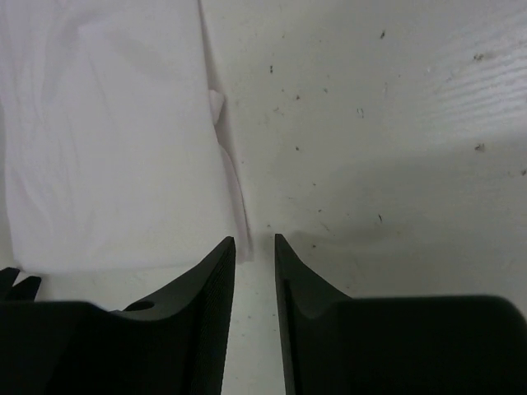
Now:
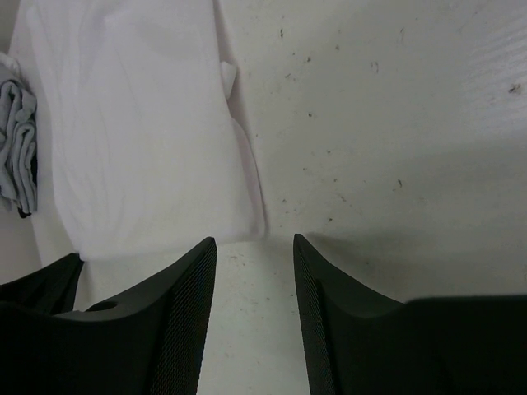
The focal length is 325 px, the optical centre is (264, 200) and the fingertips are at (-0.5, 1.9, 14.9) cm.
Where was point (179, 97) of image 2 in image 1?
[161, 117]
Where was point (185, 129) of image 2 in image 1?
[168, 149]
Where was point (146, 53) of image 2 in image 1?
[126, 68]
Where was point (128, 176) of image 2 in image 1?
[100, 190]
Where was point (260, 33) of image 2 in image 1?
[250, 66]
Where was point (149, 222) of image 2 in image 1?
[123, 238]
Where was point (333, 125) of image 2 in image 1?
[319, 160]
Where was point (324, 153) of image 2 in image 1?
[309, 184]
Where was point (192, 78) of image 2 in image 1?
[177, 100]
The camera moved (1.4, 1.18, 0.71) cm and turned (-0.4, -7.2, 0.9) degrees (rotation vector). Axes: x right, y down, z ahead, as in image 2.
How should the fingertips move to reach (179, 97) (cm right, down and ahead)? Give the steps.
In image 1: (161, 117)
Lens distortion: small
Without the rotation = (161, 117) rotated by (0.4, 7.2, -0.9) degrees = (203, 118)
Disparity in x = 203 - 179 = 24 px
Pixels from centre = 203 - 264 = -61 px
Depth = (focal length * move right - pixels from centre * move ahead) / disparity = (325 * 1.4 - (-61) * 0.71) / 24 = (455 - (-43.31)) / 24 = 498.31 / 24 = 20.8 cm
Right of the camera = (x - centre x) * depth / focal length = (179 - 264) * 20.8 / 325 = -5.4 cm
Down from the camera = (y - centre y) * depth / focal length = (97 - 200) * 20.8 / 325 = -6.6 cm
Offset = (right, down, depth) - fingertips = (-5.4, -6.6, 20.8) - (-0.5, 1.9, 14.9) = (-4.9, -8.5, 5.9) cm
If I closed now, would that point be between the fingertips? no
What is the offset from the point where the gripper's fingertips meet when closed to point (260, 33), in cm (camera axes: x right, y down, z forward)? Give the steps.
In image 1: (250, 66)
Lens distortion: small
Without the rotation = (250, 66) rotated by (0.4, 7.2, -0.9) degrees = (289, 63)
Disparity in y = 63 - 33 = 30 px
Pixels from centre = 63 - 200 = -137 px
Depth = (focal length * move down - pixels from centre * move ahead) / disparity = (325 * 1.18 - (-137) * 0.71) / 30 = (383.5 - (-97.27)) / 30 = 480.77 / 30 = 16.0 cm
Right of the camera = (x - centre x) * depth / focal length = (260 - 264) * 16.0 / 325 = -0.2 cm
Down from the camera = (y - centre y) * depth / focal length = (33 - 200) * 16.0 / 325 = -8.2 cm
Offset = (right, down, depth) - fingertips = (-0.2, -8.2, 16.0) - (-0.5, 1.9, 14.9) = (0.3, -10.1, 1.1) cm
If I closed now, would that point be between the fingertips? no
